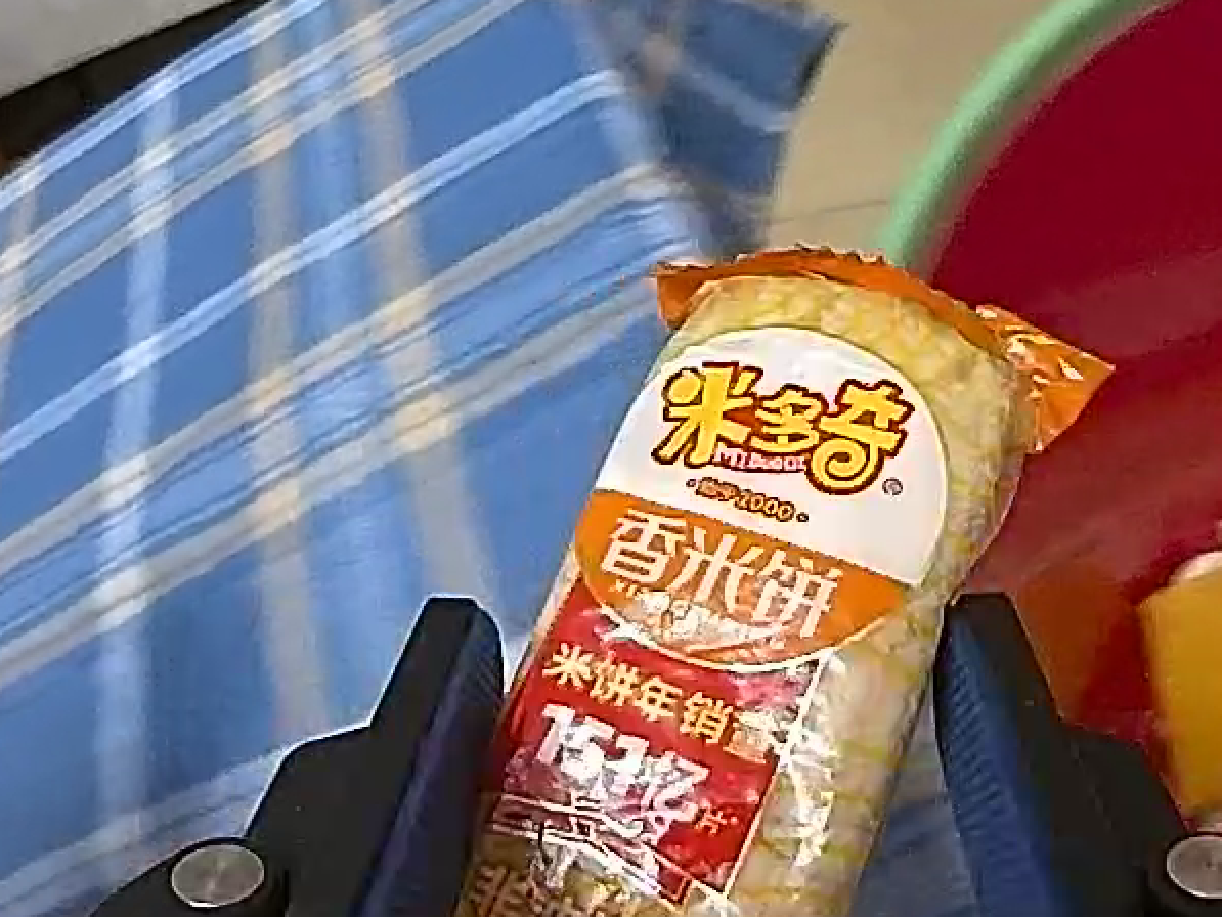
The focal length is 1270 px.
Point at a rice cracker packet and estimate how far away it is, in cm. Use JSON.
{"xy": [756, 709], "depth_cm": 10.6}
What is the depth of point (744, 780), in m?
0.104
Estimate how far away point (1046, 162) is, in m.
0.290
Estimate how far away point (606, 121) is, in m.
0.306
